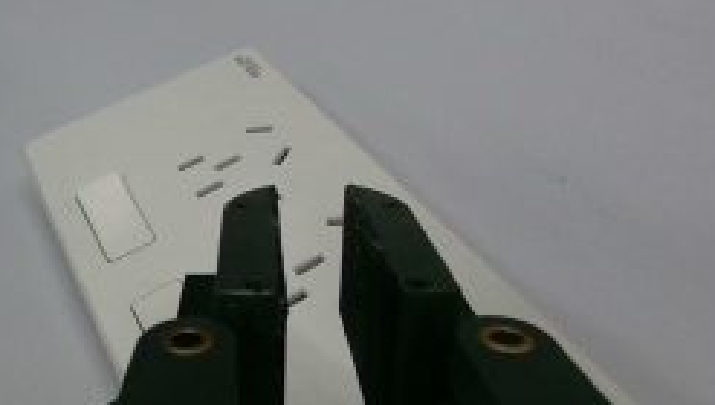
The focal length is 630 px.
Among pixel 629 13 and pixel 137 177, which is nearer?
pixel 137 177

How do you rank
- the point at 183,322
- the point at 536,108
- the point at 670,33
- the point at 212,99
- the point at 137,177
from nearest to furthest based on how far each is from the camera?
1. the point at 183,322
2. the point at 137,177
3. the point at 212,99
4. the point at 536,108
5. the point at 670,33

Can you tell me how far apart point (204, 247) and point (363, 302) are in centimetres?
7.5

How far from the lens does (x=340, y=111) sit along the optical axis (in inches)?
8.93

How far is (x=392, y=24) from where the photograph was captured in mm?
263

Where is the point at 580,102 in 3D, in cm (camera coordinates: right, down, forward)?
(7.4, -3.4, 22.6)

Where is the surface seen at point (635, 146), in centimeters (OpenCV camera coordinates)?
(8.5, -1.8, 21.2)

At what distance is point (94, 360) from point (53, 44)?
167 millimetres

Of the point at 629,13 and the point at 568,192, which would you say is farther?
the point at 629,13

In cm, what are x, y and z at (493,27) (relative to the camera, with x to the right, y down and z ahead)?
(5.2, -6.9, 25.9)

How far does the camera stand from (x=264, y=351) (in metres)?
0.07

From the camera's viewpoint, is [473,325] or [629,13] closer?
[473,325]

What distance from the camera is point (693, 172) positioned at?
204mm

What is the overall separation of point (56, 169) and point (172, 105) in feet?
0.14

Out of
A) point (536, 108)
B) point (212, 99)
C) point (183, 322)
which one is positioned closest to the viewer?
point (183, 322)

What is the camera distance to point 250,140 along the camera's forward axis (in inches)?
7.17

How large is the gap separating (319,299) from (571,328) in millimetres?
67

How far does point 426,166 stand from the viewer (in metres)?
0.21

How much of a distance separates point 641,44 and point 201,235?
18.0 cm

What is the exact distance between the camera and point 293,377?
0.13 meters

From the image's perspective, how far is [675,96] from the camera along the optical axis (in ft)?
0.75

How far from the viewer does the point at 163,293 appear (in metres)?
0.15

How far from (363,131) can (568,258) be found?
0.08 m
